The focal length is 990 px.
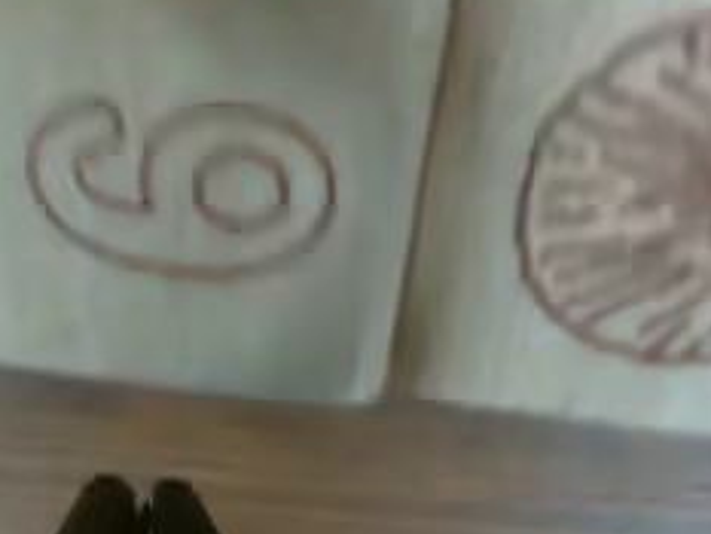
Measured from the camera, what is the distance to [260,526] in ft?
0.378

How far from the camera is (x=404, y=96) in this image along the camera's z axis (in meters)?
0.053

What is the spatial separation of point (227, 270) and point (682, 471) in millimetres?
66

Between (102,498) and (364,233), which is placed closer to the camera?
(364,233)

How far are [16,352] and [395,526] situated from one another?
62mm

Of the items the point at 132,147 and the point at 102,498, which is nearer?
the point at 132,147

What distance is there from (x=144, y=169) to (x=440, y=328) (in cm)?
2.0

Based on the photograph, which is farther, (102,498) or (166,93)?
(102,498)

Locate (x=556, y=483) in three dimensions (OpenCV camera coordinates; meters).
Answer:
(0.020, 0.022, 0.110)

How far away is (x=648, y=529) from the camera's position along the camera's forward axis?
113 millimetres

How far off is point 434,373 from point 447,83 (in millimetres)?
19

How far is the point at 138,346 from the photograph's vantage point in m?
0.062

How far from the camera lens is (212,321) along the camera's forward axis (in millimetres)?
61

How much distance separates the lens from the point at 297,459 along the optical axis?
10.9 centimetres

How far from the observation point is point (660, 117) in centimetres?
5.3

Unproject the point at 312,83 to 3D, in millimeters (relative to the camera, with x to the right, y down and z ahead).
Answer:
(-2, -10, 52)

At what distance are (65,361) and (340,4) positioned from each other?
0.097 ft

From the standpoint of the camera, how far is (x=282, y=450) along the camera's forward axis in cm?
10.9

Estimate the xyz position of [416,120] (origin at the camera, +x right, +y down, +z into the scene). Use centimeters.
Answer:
(0.3, -0.8, 5.4)

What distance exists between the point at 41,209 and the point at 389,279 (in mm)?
21

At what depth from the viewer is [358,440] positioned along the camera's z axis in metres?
0.108
